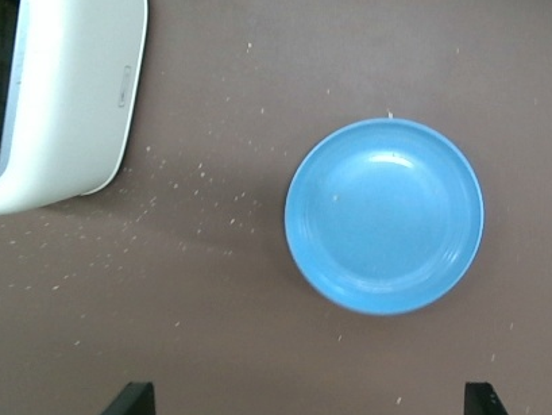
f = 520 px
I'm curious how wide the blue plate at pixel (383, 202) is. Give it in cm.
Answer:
Somewhere near 19.9 cm.
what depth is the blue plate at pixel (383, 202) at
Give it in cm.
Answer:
About 53.7 cm from the camera.
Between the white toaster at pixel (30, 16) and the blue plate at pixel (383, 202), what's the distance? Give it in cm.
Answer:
roughly 33.9 cm
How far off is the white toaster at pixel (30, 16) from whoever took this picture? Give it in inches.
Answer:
The white toaster at pixel (30, 16) sits about 13.7 in away.
